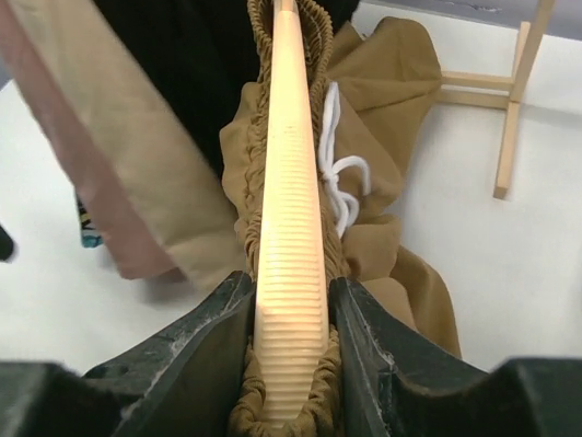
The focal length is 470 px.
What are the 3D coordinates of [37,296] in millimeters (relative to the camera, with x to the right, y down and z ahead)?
(-307, 94, 576)

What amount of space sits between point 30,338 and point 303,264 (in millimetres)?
539

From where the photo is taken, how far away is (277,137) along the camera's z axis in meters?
0.155

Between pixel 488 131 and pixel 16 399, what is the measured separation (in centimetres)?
61.2

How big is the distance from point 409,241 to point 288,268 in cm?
42.1

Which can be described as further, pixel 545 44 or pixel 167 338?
pixel 545 44

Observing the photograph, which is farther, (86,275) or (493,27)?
(493,27)

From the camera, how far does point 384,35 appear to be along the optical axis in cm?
58.2

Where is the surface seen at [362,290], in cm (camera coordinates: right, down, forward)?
(1.8, 1.8, 11.8)

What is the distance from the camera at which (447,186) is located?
1.794ft

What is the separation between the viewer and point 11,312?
1.874ft

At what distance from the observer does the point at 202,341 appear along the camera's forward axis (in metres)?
0.082

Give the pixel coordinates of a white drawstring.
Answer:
(327, 157)

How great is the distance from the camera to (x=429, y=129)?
590 mm

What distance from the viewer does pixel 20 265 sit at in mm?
602

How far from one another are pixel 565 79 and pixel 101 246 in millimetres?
625

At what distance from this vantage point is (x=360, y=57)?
0.565 m

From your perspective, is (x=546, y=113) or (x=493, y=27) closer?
(x=546, y=113)
